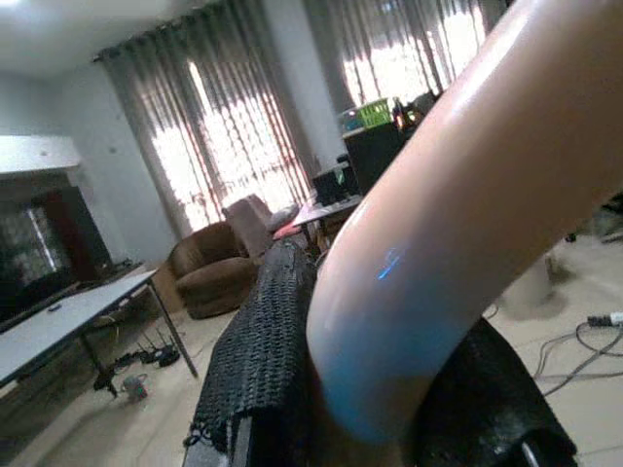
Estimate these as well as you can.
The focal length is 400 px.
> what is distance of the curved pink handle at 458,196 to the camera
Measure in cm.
6.3
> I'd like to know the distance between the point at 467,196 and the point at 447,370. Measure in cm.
2.8
